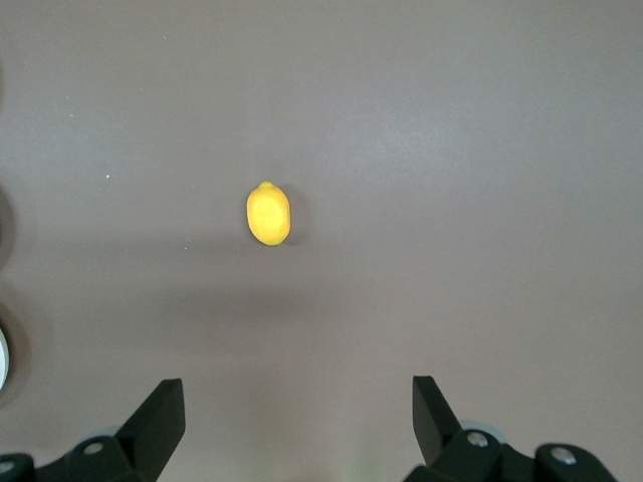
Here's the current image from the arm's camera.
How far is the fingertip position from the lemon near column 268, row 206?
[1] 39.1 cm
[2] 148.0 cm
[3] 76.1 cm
1
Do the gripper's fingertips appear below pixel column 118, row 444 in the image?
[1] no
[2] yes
1
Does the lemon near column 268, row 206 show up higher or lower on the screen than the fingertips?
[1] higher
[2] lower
1
